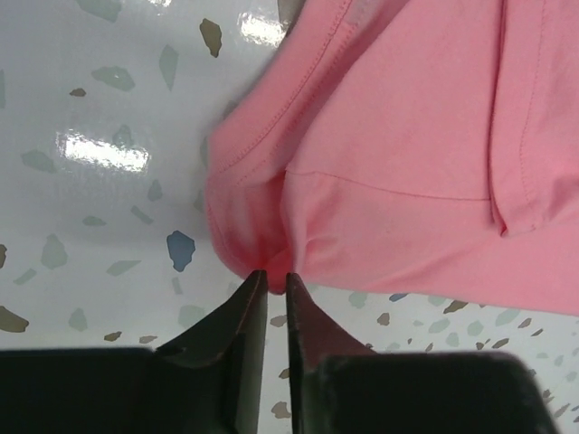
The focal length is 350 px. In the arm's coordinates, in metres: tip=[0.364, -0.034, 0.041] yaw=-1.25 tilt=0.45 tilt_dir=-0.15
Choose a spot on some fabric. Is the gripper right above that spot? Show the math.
Fabric: at (399, 157)
Going straight down, the gripper lands at: (267, 253)
Error right in the picture ≈ 0.062 m
Error up in the picture ≈ 0.043 m
Picture right, in the arm's axes = (cos(yaw), sin(yaw)) = (cos(-1.25), sin(-1.25)) = (0.315, -0.949)
Picture up, in the arm's axes = (-sin(yaw), cos(yaw)) = (0.949, 0.315)
Move = error right × picture right + error up × picture up = 0.062 × (0.315, -0.949) + 0.043 × (0.949, 0.315) = (0.060, -0.045) m
Goal = tip + move = (0.364, -0.034) + (0.060, -0.045) = (0.424, -0.079) m
Length of the move = √(0.060² + (-0.045)²) = 0.075 m
Lined up (within 0.02 m)? 0.075 ≥ 0.02, so no
